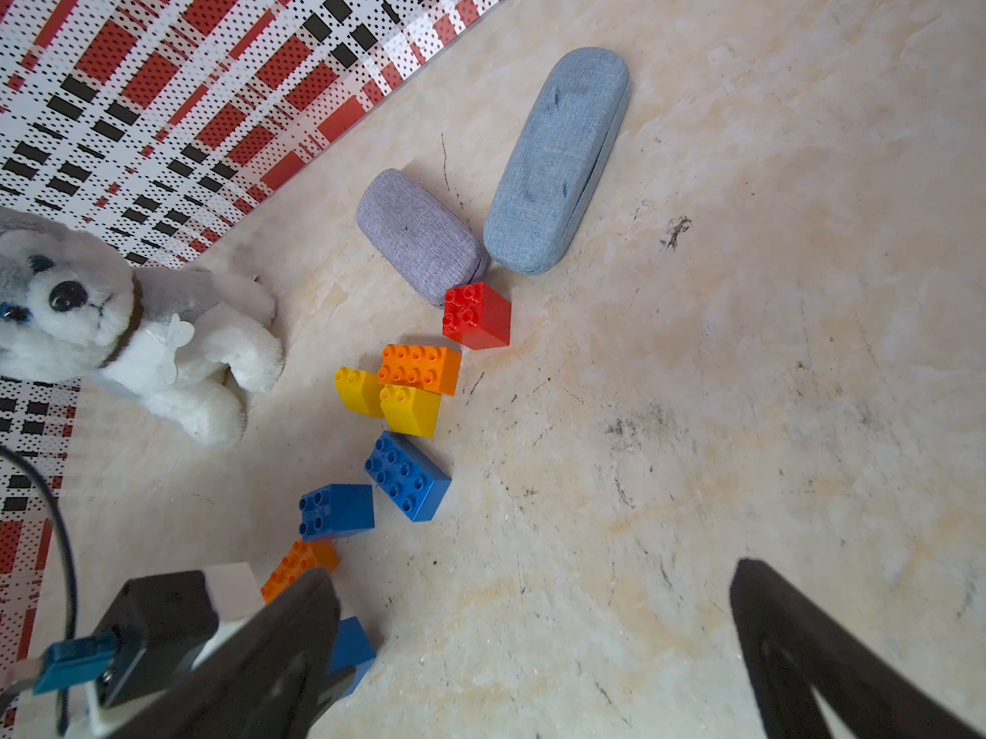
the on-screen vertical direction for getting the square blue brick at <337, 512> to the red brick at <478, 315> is up
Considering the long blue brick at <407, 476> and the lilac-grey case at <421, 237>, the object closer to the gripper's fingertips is the long blue brick.
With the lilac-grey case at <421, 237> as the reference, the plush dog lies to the left in the picture.
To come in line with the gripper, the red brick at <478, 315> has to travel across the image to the right.
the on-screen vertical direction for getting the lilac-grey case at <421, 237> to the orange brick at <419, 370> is down
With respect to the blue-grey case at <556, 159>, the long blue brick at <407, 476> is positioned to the left in the frame.
